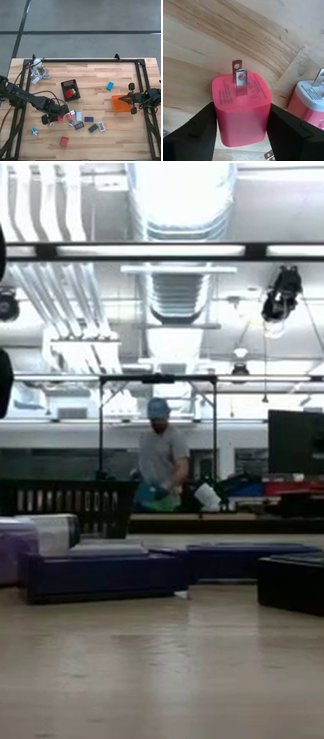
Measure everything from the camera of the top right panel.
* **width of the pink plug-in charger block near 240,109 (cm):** 3
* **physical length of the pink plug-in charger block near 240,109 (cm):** 6
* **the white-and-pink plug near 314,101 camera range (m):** 0.10
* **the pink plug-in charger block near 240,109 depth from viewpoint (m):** 0.08
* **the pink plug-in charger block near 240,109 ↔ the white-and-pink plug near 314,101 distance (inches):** 2
